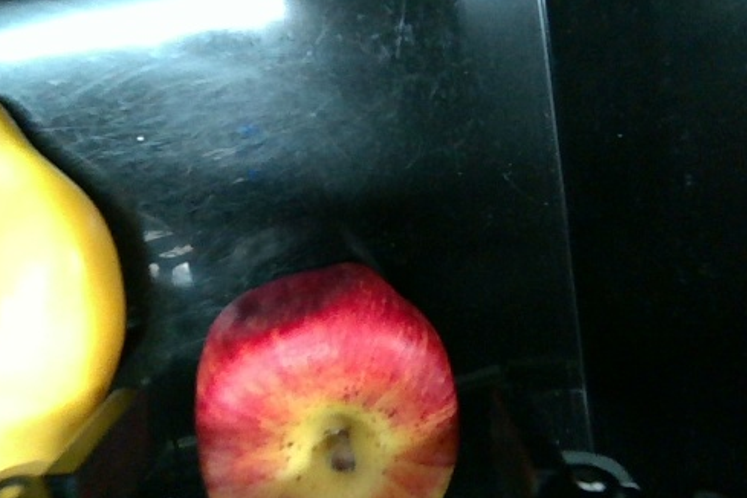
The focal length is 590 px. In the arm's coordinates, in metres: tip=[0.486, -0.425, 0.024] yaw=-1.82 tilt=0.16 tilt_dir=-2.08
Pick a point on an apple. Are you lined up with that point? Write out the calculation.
Apple: pixel (327, 404)
Where the gripper would land: (323, 400)
Gap right in the picture ≈ -0.002 m
Gap up in the picture ≈ 0.015 m
Picture right, in the arm's axes = (cos(yaw), sin(yaw)) = (cos(-1.82), sin(-1.82)) = (-0.247, -0.969)
Picture up, in the arm's axes = (-sin(yaw), cos(yaw)) = (0.969, -0.247)
Move = gap right × picture right + gap up × picture up = -0.002 × (-0.247, -0.969) + 0.015 × (0.969, -0.247) = (0.015, -0.002) m
Target = tip + move = (0.486, -0.425) + (0.015, -0.002) = (0.501, -0.427) m
Distance to move = √(0.015² + (-0.002)²) = 0.015 m
Lined up (within 0.02 m)? 0.015 < 0.02, so yes
